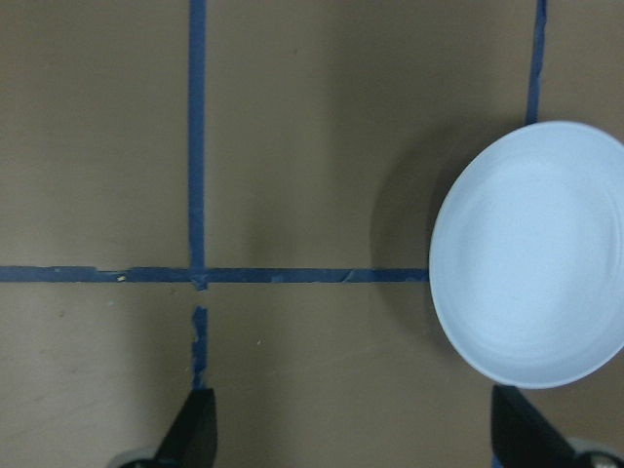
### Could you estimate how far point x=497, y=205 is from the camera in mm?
342

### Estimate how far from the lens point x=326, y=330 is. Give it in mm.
329

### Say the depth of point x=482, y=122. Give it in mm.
334

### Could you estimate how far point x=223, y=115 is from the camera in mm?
294

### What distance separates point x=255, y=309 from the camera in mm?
315

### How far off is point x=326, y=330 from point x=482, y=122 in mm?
191

